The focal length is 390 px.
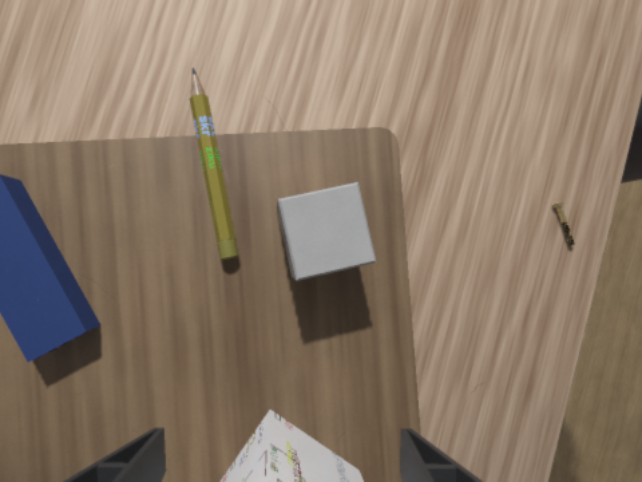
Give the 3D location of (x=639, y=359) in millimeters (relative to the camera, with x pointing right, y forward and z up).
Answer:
(748, 963, -278)

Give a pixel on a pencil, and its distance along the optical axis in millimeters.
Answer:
(213, 170), 193 millimeters

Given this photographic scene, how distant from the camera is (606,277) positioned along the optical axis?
95.7 centimetres

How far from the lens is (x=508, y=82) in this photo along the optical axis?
227 millimetres

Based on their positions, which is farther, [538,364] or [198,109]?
[538,364]

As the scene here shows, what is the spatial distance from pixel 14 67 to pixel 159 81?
7.2 centimetres

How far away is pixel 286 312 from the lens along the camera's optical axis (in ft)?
0.673

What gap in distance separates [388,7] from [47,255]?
8.51 inches

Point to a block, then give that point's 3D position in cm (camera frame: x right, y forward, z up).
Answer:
(20, 265), at (-13.7, 17.4, -1.1)

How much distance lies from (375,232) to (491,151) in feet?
0.265

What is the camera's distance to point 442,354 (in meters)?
0.218

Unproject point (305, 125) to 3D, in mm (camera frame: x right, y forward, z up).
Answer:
(-8, 211, 62)

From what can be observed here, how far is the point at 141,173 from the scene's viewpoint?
197 mm

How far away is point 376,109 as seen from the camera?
216 millimetres

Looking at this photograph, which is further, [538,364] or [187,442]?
[538,364]

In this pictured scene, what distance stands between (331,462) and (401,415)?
4.6cm

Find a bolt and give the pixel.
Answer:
(565, 222)

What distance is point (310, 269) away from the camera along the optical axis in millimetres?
171

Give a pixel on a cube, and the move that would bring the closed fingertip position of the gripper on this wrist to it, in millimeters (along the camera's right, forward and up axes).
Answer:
(325, 232), offset (14, 48, 70)

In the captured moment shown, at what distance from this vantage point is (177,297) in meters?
0.198
